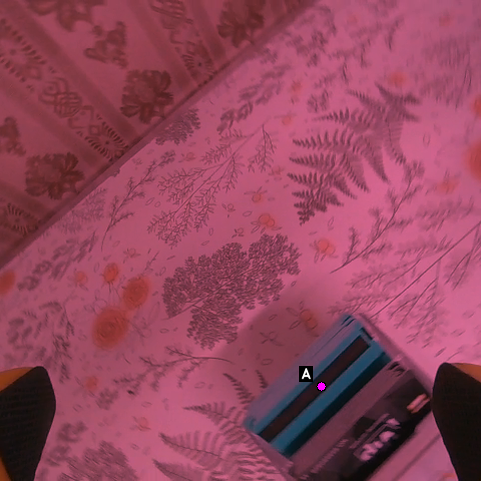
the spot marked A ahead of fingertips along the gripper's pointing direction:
10.3 centimeters
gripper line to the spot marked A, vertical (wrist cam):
down 10.8 centimeters
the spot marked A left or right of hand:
right
